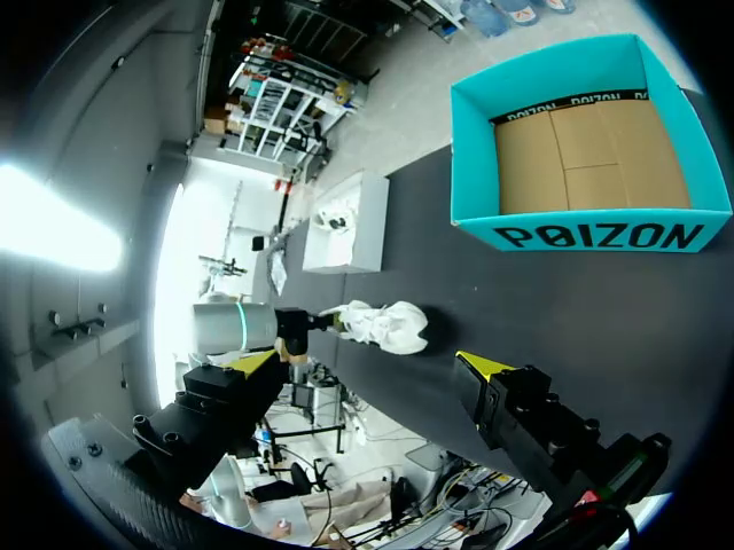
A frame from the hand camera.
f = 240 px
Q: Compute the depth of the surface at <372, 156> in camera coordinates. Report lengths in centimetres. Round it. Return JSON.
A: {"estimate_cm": 243}
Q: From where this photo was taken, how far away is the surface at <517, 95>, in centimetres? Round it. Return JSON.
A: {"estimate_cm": 30}
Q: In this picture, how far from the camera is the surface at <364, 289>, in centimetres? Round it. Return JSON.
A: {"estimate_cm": 74}
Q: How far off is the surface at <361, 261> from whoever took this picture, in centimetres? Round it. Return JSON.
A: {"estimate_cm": 65}
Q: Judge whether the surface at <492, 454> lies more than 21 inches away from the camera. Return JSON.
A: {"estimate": false}
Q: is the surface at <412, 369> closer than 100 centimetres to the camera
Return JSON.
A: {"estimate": true}
